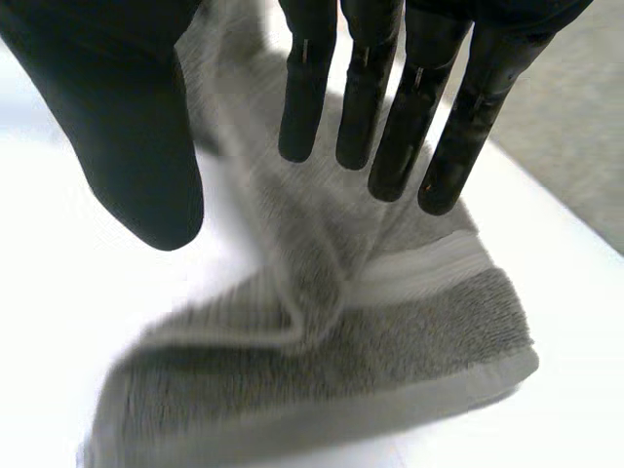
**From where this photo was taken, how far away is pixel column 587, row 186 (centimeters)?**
Approximately 58.5 centimeters

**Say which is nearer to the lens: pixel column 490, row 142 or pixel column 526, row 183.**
Pixel column 526, row 183

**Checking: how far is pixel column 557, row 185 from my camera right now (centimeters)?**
Approximately 62.0 centimeters

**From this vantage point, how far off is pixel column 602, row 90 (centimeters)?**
Approximately 57.2 centimeters

